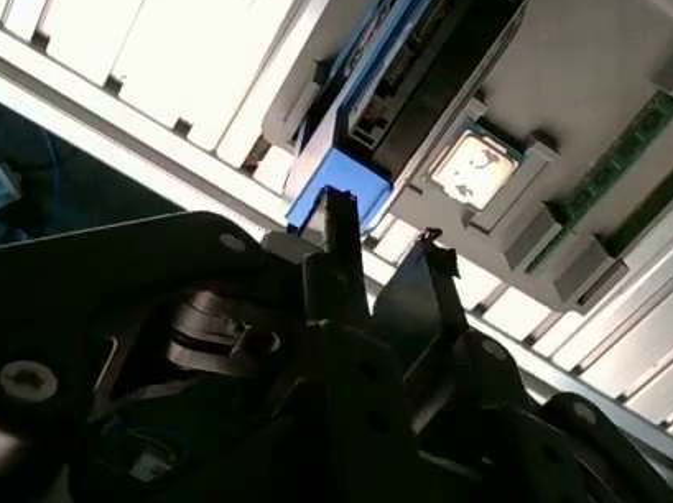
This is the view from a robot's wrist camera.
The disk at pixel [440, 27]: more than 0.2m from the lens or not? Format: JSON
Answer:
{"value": false}
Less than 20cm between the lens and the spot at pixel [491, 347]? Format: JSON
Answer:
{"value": true}
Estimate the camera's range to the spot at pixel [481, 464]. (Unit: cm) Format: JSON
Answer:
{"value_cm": 9.3}
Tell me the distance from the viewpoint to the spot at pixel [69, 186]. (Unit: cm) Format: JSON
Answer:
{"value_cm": 124.3}
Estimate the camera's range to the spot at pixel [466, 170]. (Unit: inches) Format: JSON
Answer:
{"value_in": 13.0}
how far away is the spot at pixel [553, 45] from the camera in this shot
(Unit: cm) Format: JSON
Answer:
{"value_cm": 31.3}
